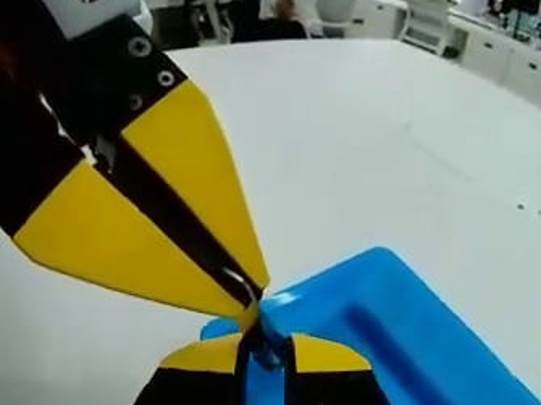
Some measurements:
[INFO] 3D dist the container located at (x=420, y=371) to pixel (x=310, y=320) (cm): 7.6
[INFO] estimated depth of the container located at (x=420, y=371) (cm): 17.2
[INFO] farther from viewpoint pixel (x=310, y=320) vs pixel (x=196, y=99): pixel (x=310, y=320)
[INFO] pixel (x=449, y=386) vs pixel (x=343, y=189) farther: pixel (x=343, y=189)
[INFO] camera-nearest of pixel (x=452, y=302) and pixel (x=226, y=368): pixel (x=226, y=368)
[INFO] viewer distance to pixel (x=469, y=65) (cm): 200.8
